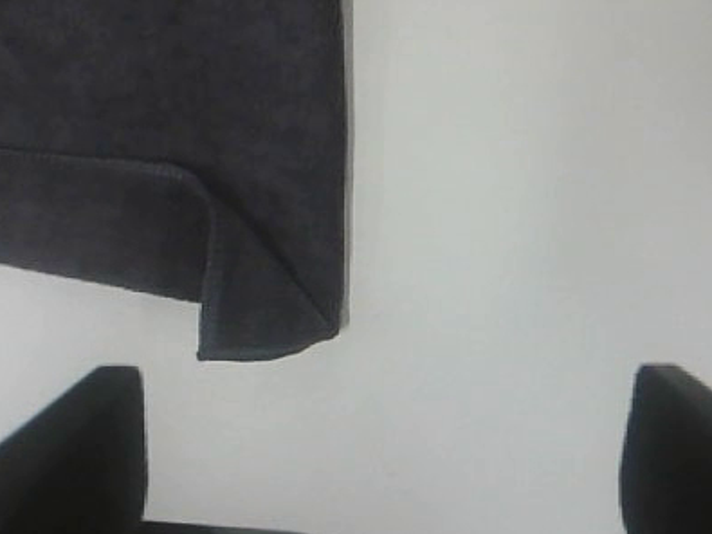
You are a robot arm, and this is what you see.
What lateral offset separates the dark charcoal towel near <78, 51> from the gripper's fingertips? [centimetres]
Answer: Left 12.6 centimeters.
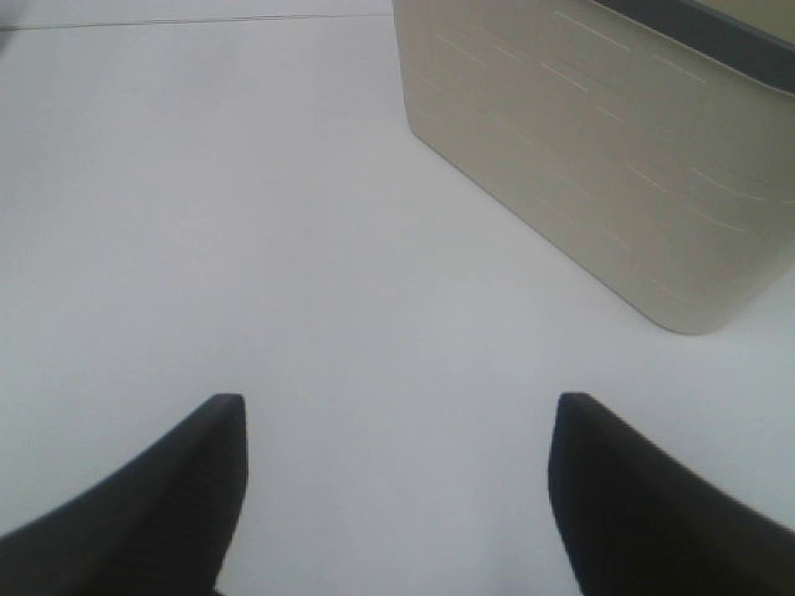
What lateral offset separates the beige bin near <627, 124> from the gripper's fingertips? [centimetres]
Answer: Right 12.6 centimeters.
